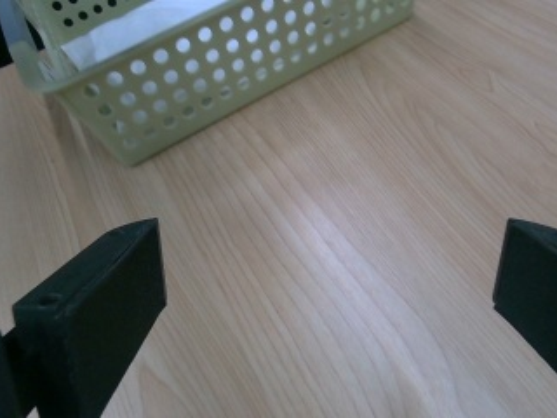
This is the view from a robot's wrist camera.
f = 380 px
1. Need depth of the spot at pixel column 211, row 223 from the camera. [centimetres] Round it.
24 centimetres.
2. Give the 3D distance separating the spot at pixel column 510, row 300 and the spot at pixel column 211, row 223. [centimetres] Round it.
18 centimetres.
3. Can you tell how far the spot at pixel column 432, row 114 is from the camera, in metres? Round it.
0.26 metres.
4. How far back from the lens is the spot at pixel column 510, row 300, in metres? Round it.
0.09 metres.
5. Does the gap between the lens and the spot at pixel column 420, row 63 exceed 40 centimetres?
No.
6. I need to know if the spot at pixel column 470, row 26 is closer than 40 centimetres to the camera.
Yes.
